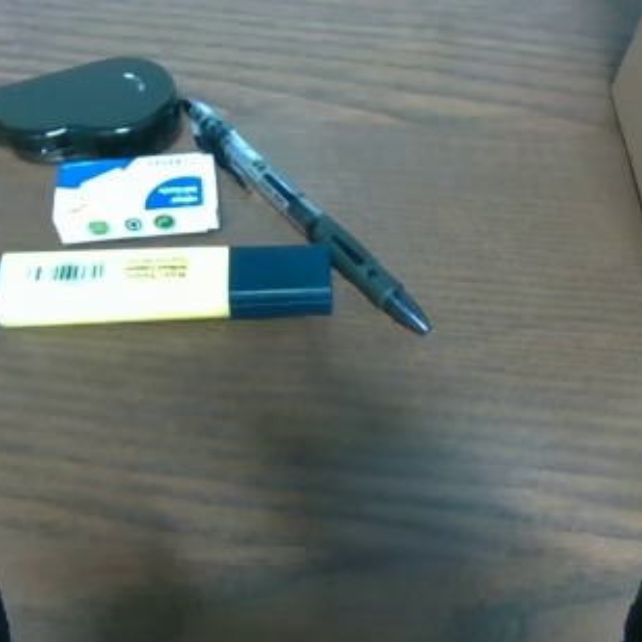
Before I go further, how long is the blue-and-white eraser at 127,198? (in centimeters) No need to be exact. 5 centimeters
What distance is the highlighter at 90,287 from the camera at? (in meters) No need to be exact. 0.21 meters
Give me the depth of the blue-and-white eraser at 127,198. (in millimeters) 233 millimeters
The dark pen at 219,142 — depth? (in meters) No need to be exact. 0.26 meters
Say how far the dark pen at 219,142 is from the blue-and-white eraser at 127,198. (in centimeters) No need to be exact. 5 centimeters
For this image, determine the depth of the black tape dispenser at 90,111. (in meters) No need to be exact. 0.25 meters
